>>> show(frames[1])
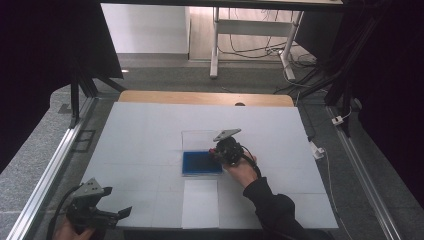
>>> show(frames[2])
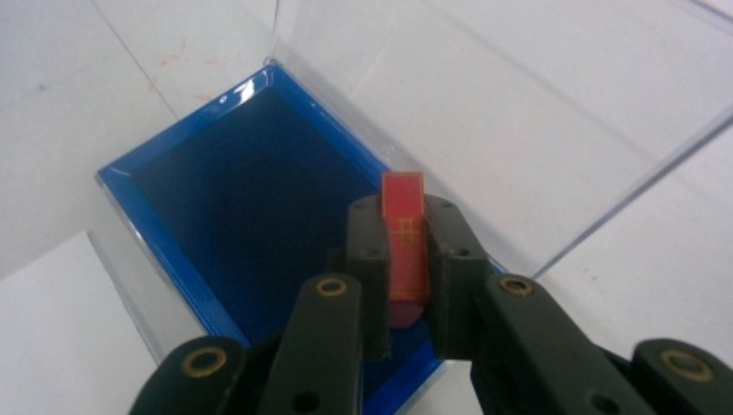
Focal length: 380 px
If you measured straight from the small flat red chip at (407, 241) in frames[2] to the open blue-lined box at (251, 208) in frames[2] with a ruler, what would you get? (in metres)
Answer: 0.067
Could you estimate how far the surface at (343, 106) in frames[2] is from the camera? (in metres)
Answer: 0.173
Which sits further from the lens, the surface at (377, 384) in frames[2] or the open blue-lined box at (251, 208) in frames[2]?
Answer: open blue-lined box at (251, 208) in frames[2]
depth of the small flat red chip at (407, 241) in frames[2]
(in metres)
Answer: 0.091
